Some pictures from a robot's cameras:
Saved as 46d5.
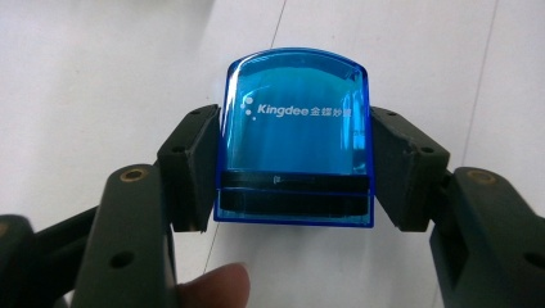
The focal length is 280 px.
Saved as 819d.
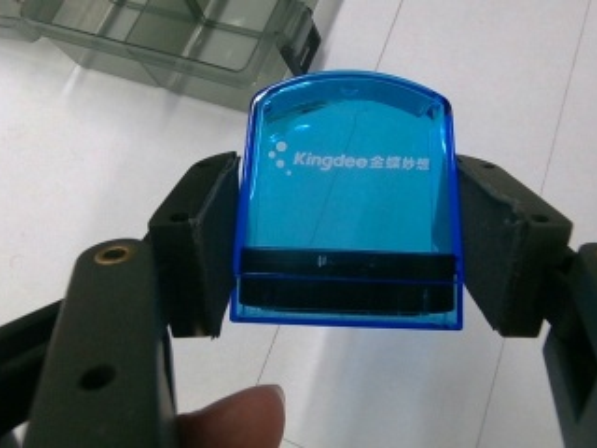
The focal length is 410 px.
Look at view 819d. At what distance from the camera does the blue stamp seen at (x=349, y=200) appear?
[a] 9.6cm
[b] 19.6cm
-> [a] 9.6cm
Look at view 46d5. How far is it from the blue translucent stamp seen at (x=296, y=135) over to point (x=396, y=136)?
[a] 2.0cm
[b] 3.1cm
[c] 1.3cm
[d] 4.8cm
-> [b] 3.1cm
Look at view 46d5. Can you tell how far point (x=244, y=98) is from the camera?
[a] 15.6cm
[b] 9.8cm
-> [b] 9.8cm
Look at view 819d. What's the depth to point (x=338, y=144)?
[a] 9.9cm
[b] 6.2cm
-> [a] 9.9cm
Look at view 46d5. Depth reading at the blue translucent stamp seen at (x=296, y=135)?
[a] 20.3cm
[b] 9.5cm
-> [b] 9.5cm
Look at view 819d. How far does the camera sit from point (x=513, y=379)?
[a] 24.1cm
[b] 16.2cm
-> [b] 16.2cm
